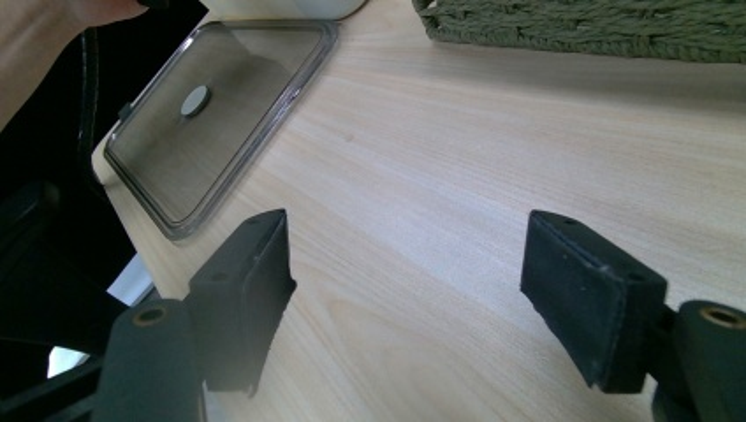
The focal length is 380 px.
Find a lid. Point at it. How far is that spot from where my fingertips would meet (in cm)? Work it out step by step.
Where the fingertips would meet: pixel (402, 231), depth ≈ 11.2 cm
Lid: pixel (210, 108), depth ≈ 35.0 cm
Forward = object depth − fingertip depth = 35.0 − 11.2 = 23.8 cm
Right of the fingertips ≈ -15.8 cm
Down from the fingertips ≈ -10.0 cm
Distance = √(forward² + right² + down²) = √(23.8² + (-15.8)² + (-10.0)²) = 30.3 cm
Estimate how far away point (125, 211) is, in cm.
33.9
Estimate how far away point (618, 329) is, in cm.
6.5
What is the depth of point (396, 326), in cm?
15.5
